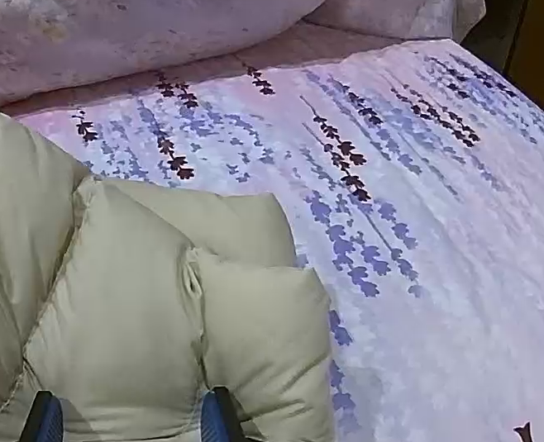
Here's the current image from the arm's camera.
**Question:** How far does the point at (4, 206) lie from the point of view of this shot? Tell me briefly.
**Answer:** 11.1 centimeters from the camera.

**Question:** The point at (67, 353) from the point at (389, 192), distance? Answer in a sentence.
**Answer:** I get 19.8 centimeters.

**Question:** is the point at (67, 353) behind the point at (137, 34) depth-wise
Reply YES or NO.
**Answer:** NO

**Question:** Could you tell me how far apart the point at (4, 206) and the point at (137, 34) really are? Tell me briefly.
**Answer:** Roughly 20.8 centimeters.

